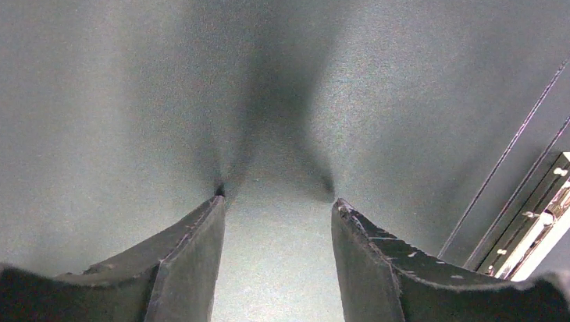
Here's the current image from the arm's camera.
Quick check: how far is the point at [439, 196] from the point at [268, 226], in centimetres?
Just about 8.4 centimetres.
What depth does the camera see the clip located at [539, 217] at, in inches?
I'd say 6.8 inches.
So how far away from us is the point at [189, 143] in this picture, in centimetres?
Approximately 13.9 centimetres.
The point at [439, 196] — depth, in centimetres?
The depth is 16.5 centimetres.
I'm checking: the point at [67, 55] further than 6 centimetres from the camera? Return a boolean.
true
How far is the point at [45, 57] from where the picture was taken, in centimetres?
11.8 centimetres.
